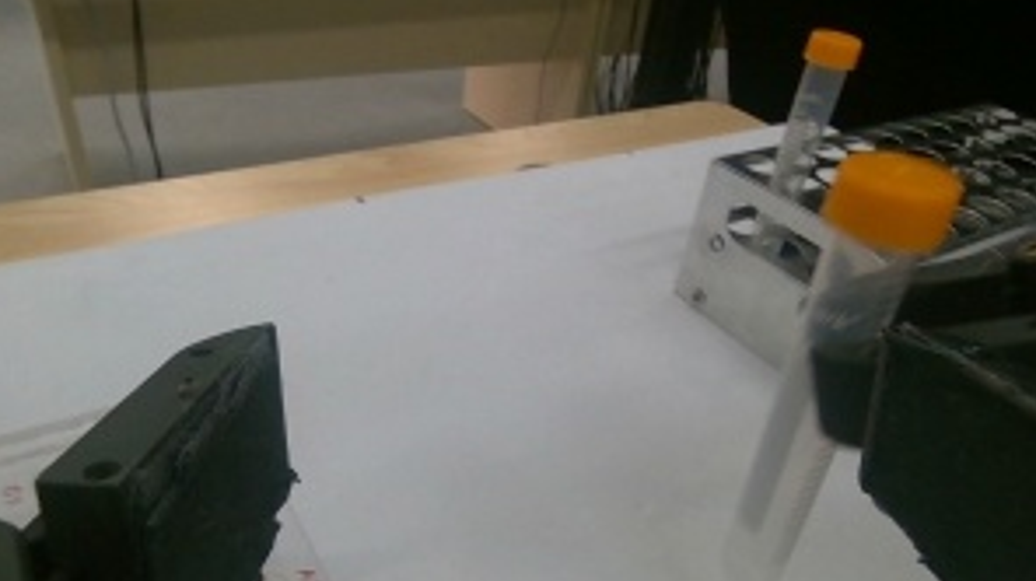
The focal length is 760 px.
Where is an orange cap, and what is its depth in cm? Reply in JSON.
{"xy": [897, 190], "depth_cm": 13.4}
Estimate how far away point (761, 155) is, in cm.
34.9
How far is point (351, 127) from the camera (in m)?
2.166
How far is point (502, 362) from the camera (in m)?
0.328
